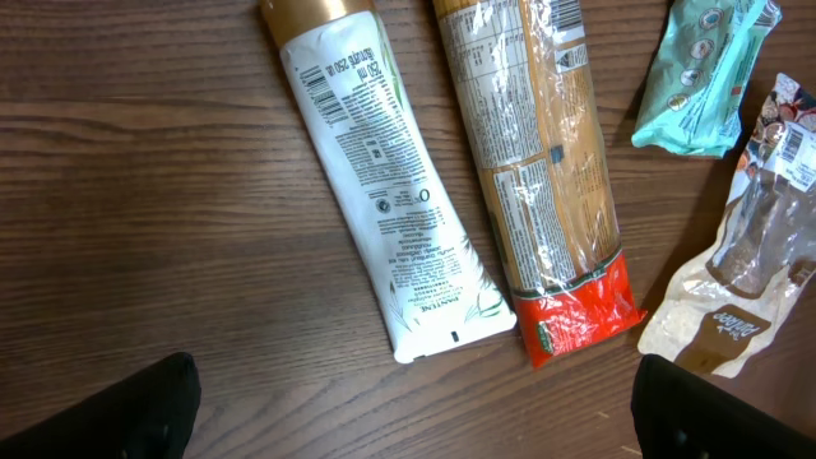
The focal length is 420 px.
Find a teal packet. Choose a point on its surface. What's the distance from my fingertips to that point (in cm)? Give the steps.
Where the fingertips would meet: at (405, 377), depth ≈ 9.5 cm
Teal packet: at (718, 29), depth ≈ 26.0 cm
Forward = object depth - fingertip depth = 26.0 - 9.5 = 16.5 cm
Right of the fingertips ≈ 19.6 cm
Down from the fingertips ≈ -16.1 cm
Total distance = sqrt(forward^2 + right^2 + down^2) = sqrt(16.5^2 + 19.6^2 + (-16.1)^2) = 30.3 cm
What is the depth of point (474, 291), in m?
0.227
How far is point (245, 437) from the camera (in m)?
0.240
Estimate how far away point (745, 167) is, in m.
0.302
